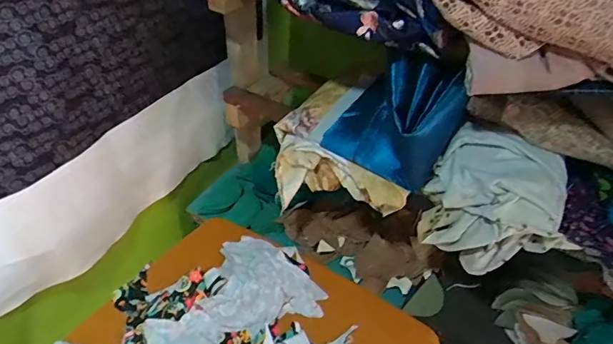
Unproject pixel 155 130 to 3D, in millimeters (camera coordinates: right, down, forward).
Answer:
(-307, -85, 919)

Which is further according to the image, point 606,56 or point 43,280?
point 43,280

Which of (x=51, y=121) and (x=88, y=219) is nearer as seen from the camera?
(x=51, y=121)

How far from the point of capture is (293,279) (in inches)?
29.56

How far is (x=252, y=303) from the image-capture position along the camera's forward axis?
2.359 ft

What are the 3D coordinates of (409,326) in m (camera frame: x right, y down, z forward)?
(0.176, 0.263, 0.768)

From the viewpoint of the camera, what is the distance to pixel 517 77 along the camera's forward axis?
0.55m

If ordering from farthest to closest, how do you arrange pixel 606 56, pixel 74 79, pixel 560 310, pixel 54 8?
pixel 560 310
pixel 74 79
pixel 54 8
pixel 606 56

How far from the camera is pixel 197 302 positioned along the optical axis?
692 millimetres

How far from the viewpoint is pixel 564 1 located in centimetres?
46.4

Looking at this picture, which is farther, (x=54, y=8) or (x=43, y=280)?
(x=43, y=280)

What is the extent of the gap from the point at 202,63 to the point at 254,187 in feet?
0.97

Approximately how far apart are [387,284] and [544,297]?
272mm

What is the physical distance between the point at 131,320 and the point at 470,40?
2.019 feet

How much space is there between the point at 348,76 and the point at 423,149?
12.35 inches

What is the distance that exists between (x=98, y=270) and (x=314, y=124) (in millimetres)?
613

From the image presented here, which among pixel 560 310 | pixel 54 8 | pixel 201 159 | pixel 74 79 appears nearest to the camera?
pixel 54 8

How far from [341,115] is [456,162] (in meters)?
0.20

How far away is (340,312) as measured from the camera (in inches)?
30.53

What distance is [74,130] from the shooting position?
72.9 centimetres

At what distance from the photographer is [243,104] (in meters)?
0.90

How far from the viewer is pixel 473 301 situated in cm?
83.1

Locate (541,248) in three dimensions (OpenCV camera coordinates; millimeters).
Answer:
(335, 109, 646)
